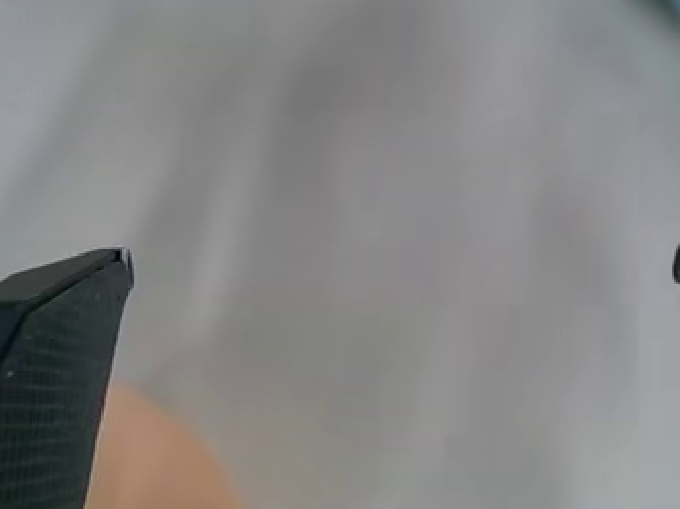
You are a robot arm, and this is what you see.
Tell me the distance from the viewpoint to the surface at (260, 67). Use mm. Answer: about 209 mm
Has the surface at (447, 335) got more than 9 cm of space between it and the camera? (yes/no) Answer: yes
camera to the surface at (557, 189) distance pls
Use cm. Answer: about 18.3 cm
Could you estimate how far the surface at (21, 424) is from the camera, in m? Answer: about 0.071 m
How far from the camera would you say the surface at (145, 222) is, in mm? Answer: about 183 mm
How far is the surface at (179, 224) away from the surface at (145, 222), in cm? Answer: about 0.8 cm
